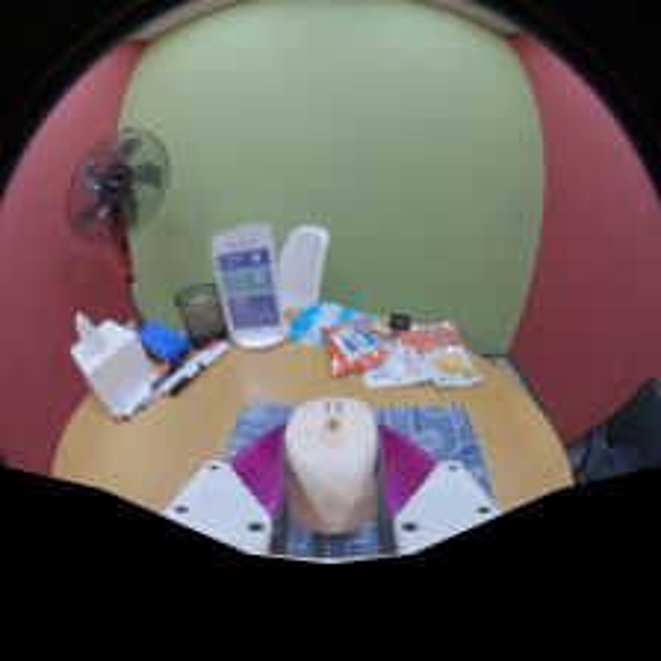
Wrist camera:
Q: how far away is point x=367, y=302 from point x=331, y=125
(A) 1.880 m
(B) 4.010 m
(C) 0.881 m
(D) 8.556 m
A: C
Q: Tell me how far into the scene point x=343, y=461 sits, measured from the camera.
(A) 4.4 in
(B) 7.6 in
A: A
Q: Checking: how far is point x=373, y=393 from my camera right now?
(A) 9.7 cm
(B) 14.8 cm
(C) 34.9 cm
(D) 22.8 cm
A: C
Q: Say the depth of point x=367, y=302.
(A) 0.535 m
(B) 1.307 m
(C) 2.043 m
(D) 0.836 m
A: B
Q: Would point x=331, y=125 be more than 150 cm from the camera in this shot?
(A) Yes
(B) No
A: B
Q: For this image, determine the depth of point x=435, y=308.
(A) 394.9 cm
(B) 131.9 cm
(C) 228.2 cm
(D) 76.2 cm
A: B
